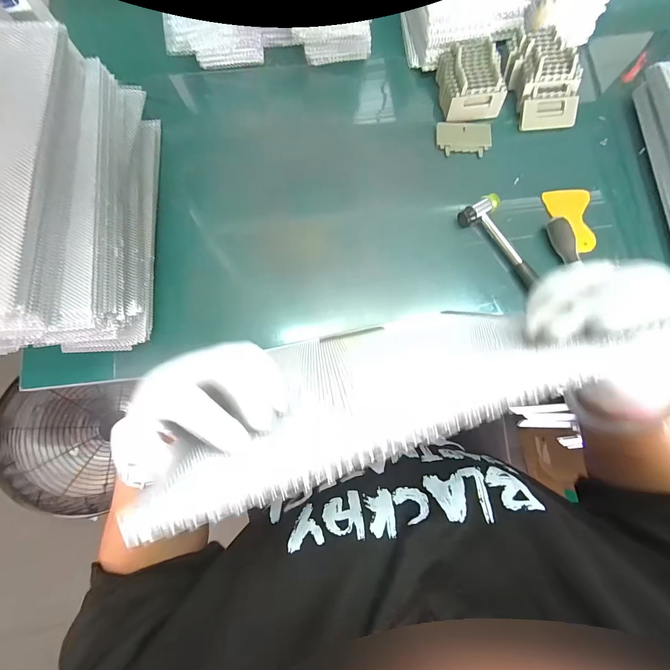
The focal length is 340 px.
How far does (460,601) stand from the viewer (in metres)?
0.210

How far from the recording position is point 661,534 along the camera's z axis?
233 mm

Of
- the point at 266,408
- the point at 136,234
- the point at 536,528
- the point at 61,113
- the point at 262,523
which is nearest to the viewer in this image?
the point at 266,408

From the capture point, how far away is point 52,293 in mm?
360

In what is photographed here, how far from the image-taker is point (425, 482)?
0.289 m

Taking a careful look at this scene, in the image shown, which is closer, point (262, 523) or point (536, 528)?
point (536, 528)

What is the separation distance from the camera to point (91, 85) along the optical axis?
16.44 inches

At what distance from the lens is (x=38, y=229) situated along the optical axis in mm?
348

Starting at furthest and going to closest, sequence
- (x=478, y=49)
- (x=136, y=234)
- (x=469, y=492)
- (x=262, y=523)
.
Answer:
(x=478, y=49), (x=136, y=234), (x=262, y=523), (x=469, y=492)

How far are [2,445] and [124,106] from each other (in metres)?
0.795

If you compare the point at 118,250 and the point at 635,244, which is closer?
the point at 118,250

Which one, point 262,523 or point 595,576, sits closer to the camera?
point 595,576

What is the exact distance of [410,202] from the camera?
72.2 cm

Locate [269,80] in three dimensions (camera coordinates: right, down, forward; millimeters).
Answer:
(-115, -450, 594)

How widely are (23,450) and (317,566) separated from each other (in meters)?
0.899

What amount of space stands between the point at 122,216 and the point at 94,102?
142 mm

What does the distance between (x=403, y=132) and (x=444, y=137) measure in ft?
0.541

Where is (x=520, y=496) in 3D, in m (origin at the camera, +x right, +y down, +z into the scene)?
(0.142, 0.124, 0.258)

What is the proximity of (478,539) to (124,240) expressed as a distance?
0.501 m

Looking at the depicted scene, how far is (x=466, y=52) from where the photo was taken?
1.681 ft

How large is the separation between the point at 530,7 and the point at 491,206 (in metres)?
0.326

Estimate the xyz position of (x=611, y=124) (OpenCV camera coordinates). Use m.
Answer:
(0.461, -0.350, 0.560)

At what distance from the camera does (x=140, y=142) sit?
19.28 inches
